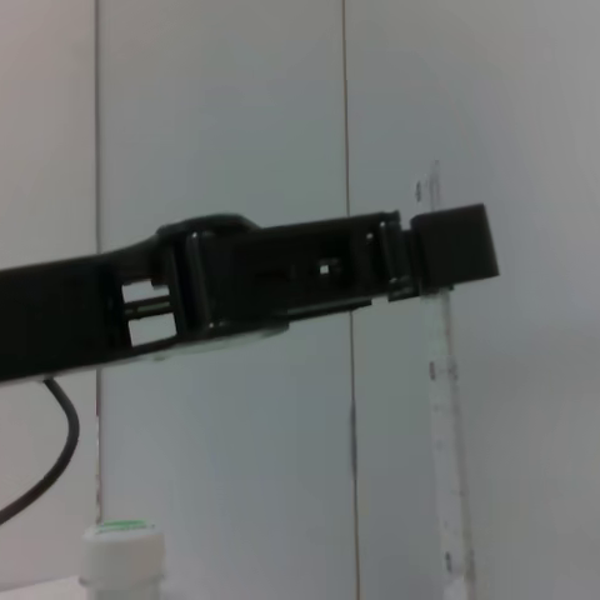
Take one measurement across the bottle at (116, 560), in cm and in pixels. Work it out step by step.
Actual size ≈ 3.0 cm
Edges: (83, 560), (164, 560)
Apparent size = 164 − 83 = 81 px
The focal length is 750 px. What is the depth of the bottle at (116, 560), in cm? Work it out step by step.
Distance from the camera = focal length × actual size / apparent size = 750 × 3.0 / 81 = 27.8 cm
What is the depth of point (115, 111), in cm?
83.6
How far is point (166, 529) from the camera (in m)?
0.760
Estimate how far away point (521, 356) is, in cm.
45.4
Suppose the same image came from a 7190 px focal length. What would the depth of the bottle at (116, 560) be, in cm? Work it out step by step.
Distance from the camera = focal length × actual size / apparent size = 7190 × 3.0 / 81 = 266.3 cm
